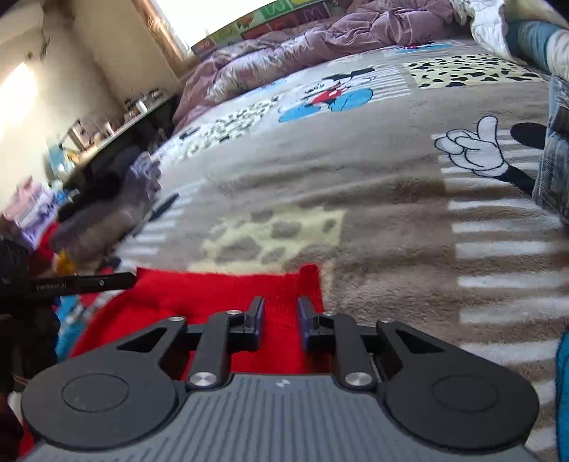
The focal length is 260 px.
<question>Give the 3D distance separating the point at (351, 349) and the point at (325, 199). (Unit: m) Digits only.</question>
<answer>0.172</answer>
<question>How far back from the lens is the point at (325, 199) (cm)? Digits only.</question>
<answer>22.7</answer>
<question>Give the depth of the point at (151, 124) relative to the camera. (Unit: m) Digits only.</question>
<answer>1.824</answer>
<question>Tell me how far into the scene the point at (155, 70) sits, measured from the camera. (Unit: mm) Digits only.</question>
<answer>1505</answer>
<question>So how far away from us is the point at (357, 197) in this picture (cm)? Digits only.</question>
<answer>21.2</answer>
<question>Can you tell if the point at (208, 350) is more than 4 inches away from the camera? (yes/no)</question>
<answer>No</answer>
